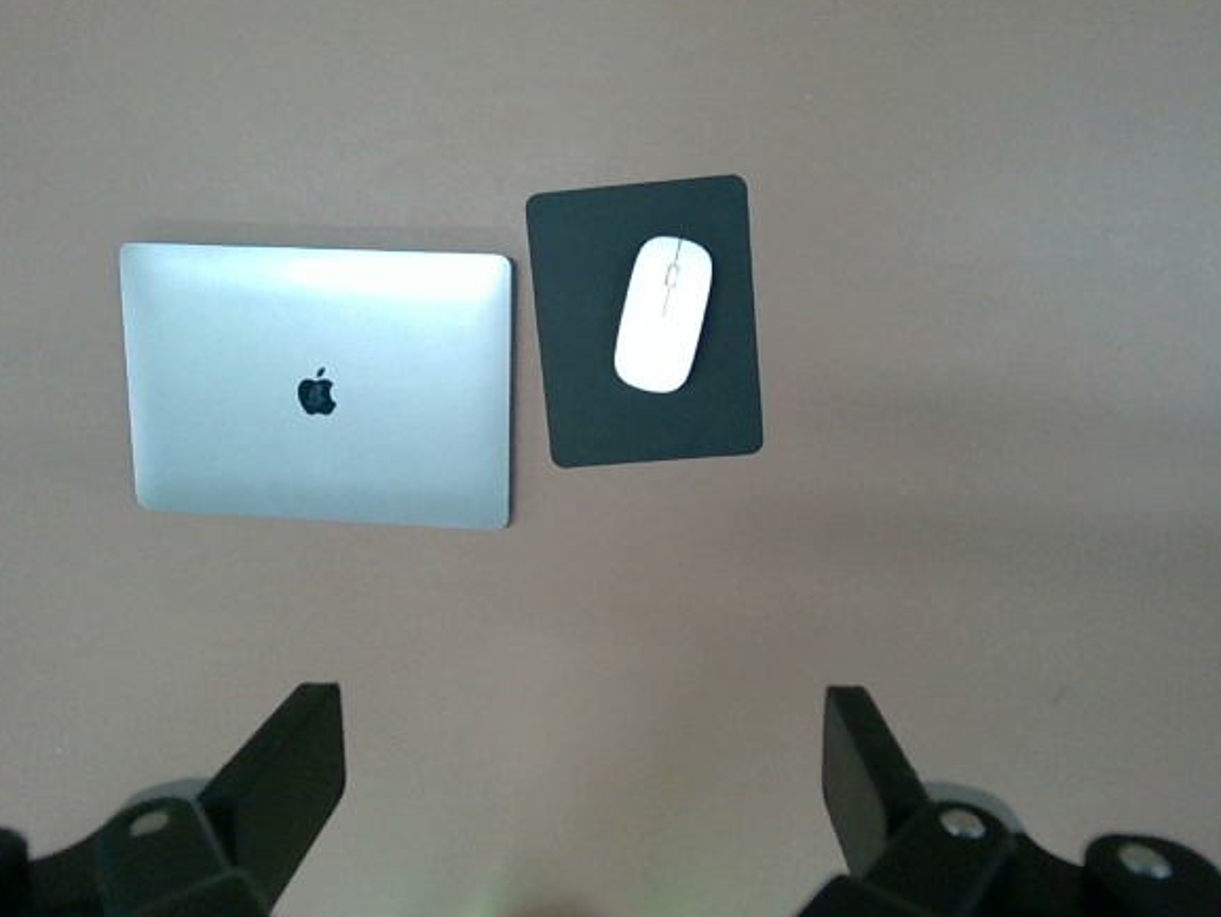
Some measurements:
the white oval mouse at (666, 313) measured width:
0.058 metres.
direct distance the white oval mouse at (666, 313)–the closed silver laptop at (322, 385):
0.271 metres.
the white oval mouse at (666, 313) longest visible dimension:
0.112 metres.
